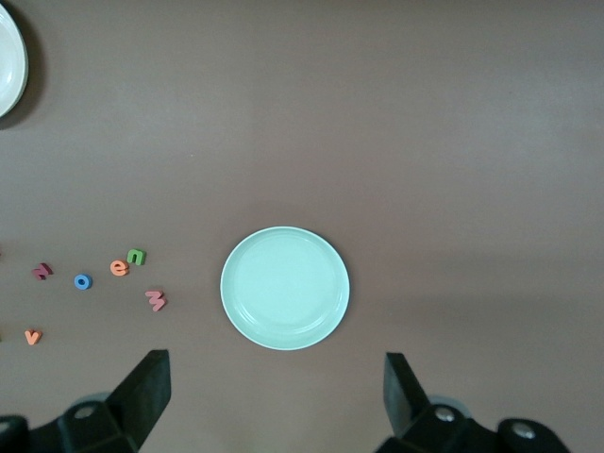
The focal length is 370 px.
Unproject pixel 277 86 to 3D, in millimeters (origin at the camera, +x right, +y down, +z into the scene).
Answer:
(-39, -209, 538)

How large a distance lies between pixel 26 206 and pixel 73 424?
2.058 ft

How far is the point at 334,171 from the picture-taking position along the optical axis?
0.552 metres

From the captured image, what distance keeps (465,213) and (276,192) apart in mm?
290

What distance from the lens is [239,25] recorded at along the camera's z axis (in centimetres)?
52.7

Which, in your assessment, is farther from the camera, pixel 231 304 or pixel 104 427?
pixel 231 304

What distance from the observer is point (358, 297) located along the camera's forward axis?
580 millimetres

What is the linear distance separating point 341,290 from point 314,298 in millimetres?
46

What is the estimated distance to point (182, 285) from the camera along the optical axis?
0.594 m

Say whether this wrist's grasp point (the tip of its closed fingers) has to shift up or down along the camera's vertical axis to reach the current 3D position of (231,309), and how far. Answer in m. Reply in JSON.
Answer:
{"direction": "down", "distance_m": 0.068}

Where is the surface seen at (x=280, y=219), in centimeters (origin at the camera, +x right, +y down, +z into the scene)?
(-3.7, -1.3, 56.8)

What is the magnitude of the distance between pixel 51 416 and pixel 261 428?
14.83 inches

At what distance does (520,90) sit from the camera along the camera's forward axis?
52.1 cm

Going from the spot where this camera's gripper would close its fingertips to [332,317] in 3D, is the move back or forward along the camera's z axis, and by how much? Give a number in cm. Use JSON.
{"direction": "forward", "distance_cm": 40.6}

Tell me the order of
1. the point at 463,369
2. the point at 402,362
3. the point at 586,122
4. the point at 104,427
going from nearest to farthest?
the point at 104,427 < the point at 402,362 < the point at 586,122 < the point at 463,369

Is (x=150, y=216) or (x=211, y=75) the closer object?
(x=211, y=75)

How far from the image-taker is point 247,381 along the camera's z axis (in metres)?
0.613

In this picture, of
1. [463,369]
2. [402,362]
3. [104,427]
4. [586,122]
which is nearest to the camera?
[104,427]

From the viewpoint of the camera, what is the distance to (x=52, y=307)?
611 mm

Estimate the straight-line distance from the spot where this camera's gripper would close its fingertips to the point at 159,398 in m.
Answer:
0.051

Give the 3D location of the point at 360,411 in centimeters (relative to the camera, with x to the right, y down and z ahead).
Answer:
(9.3, 30.9, 61.0)

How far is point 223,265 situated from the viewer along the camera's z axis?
0.585 m

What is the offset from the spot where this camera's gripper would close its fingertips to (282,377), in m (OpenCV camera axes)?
(-0.025, 0.189, 0.445)

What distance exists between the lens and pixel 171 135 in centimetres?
55.7

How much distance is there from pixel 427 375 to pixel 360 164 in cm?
35.8

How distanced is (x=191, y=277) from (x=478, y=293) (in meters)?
0.458
